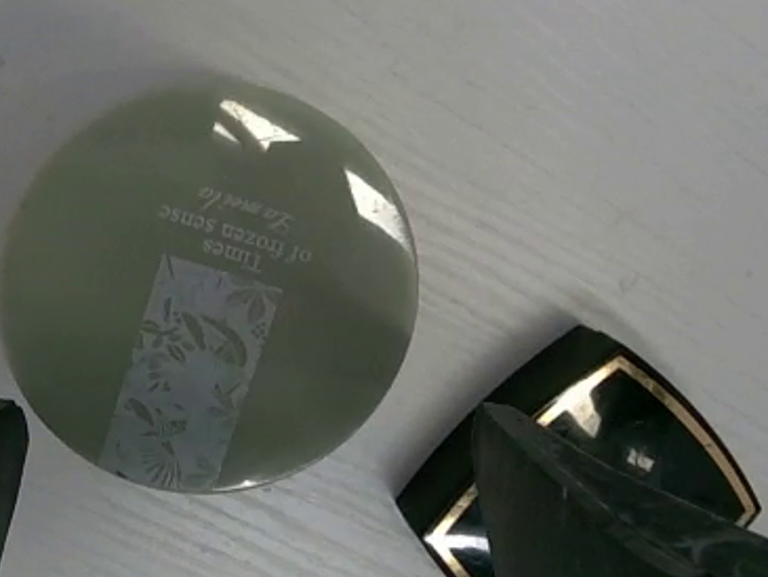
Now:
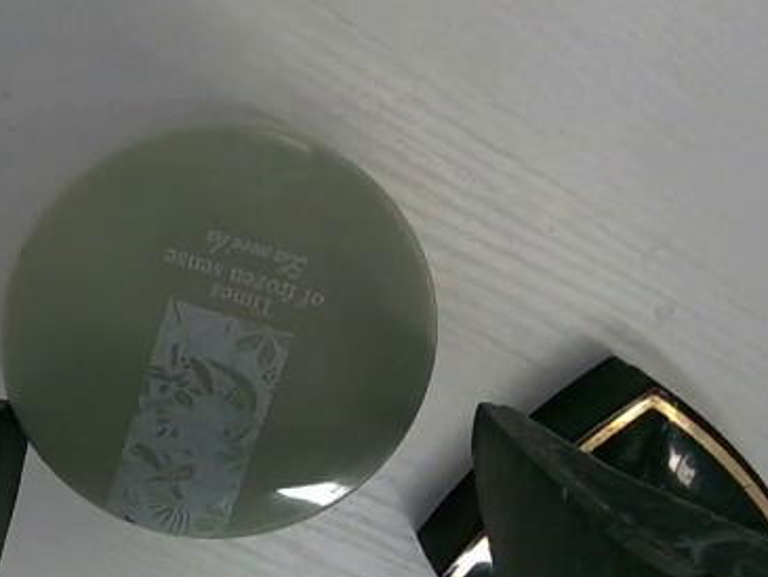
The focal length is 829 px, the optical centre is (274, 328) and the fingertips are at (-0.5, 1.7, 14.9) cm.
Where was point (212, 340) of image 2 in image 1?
[203, 295]
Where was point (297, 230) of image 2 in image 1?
[285, 188]
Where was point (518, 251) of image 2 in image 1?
[491, 222]
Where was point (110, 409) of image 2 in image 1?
[104, 364]
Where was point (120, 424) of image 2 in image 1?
[114, 378]
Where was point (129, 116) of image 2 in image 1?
[119, 86]
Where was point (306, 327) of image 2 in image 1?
[294, 283]
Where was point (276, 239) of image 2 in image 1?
[265, 196]
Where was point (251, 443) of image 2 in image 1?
[241, 397]
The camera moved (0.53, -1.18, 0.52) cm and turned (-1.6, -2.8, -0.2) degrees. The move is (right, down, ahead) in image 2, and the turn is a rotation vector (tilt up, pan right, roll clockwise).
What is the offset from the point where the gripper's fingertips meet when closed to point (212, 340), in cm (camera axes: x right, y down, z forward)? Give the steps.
In image 1: (203, 295)
Lens distortion: small
Corrected for the turn = (203, 295) rotated by (1.6, 2.8, 0.2) degrees = (244, 272)
Shift in y = 272 - 340 = -68 px
Pixels from centre = 272 - 328 = -56 px
Depth = (focal length * move down - pixels from centre * move ahead) / shift = (829 * (-1.18) - (-56) * 0.52) / (-68) = (-978.22 - (-29.12)) / (-68) = -949.1 / (-68) = 14.0 cm
Right of the camera = (x - centre x) * depth / focal length = (212 - 274) * 14.0 / 829 = -1.0 cm
Down from the camera = (y - centre y) * depth / focal length = (340 - 328) * 14.0 / 829 = 0.2 cm
Offset = (right, down, depth) - fingertips = (-1.0, 0.2, 14.0) - (-0.5, 1.7, 14.9) = (-0.5, -1.5, -0.9) cm
Between the fingers? maybe
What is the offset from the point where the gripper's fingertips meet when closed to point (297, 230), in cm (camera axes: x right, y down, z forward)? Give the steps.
In image 1: (285, 188)
Lens distortion: small
Corrected for the turn = (285, 188) rotated by (1.6, 2.8, 0.2) degrees = (326, 164)
Shift in y = 164 - 230 = -66 px
Pixels from centre = 164 - 328 = -164 px
Depth = (focal length * move down - pixels from centre * move ahead) / shift = (829 * (-1.18) - (-164) * 0.52) / (-66) = (-978.22 - (-85.28)) / (-66) = -892.94 / (-66) = 13.5 cm
Right of the camera = (x - centre x) * depth / focal length = (297 - 274) * 13.5 / 829 = 0.4 cm
Down from the camera = (y - centre y) * depth / focal length = (230 - 328) * 13.5 / 829 = -1.6 cm
Offset = (right, down, depth) - fingertips = (0.4, -1.6, 13.5) - (-0.5, 1.7, 14.9) = (0.9, -3.3, -1.4) cm
Between the fingers? no
